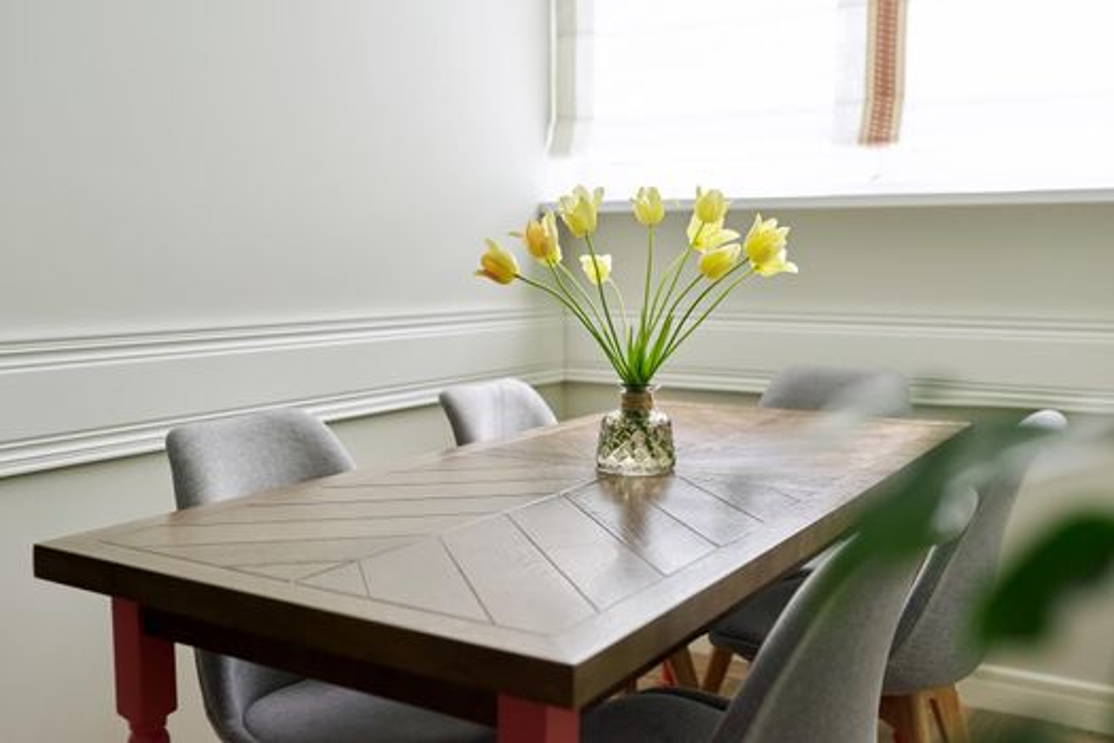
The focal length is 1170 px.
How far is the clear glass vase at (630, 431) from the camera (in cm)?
190.5
